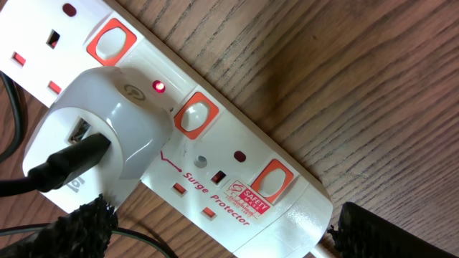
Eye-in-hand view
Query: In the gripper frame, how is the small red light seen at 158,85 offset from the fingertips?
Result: Move 1.3 in left, 1.7 in up and 1.6 in forward.
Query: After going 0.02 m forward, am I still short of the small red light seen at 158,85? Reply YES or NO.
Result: YES
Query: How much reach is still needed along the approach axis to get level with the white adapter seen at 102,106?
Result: 0.3 in from the fingertips.
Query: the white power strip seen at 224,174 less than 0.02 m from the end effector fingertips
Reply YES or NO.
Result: NO
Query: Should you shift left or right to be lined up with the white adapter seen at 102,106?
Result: Should be left.
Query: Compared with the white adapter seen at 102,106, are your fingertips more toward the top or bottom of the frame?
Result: The fingertips are closer to the bottom edge than the white adapter seen at 102,106.
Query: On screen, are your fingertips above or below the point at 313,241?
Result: The fingertips appear above the point at 313,241 in the frame.
